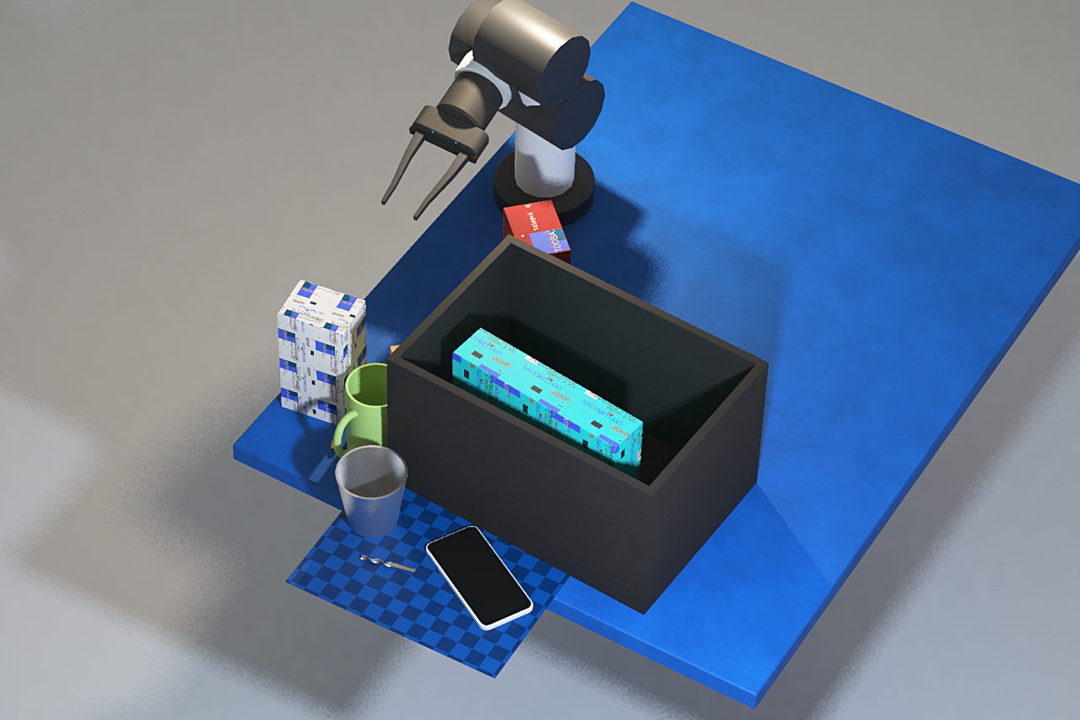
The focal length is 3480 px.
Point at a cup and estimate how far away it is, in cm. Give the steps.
Pixel: (371, 488)
Edges: (371, 445), (371, 536)
Apparent size = 536 - 445 = 91 px
Actual size ~ 11.2 cm
Distance from the camera = focal length * actual size / apparent size = 3480 * 11.2 / 91 = 428.3 cm
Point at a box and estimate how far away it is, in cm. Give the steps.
Pixel: (320, 349)
Edges: (279, 339), (360, 365)
Apparent size = sqrt((360 - 279)**2 + (365 - 339)**2) = 85 px
Actual size ~ 10.7 cm
Distance from the camera = focal length * actual size / apparent size = 3480 * 10.7 / 85 = 438.1 cm
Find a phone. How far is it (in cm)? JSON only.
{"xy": [479, 577], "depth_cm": 422.8}
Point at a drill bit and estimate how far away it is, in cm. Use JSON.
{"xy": [390, 564], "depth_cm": 424.4}
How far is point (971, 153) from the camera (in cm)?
477.5
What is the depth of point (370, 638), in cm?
498.6
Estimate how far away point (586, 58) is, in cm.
448.0
